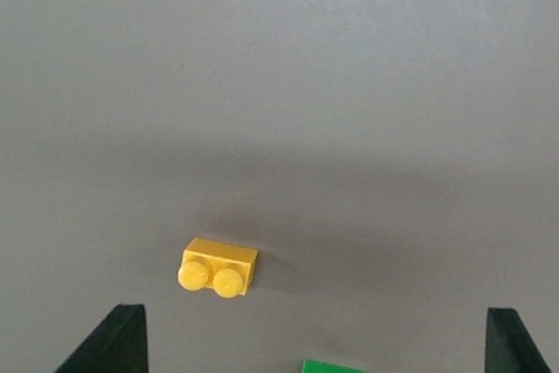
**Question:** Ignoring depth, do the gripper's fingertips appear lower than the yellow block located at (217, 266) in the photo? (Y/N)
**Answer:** Y

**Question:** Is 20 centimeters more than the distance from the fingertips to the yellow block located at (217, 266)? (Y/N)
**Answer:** N

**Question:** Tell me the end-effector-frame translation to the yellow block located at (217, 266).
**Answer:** left: 11.4 centimeters, then down: 11.6 centimeters, then forward: 34.4 centimeters

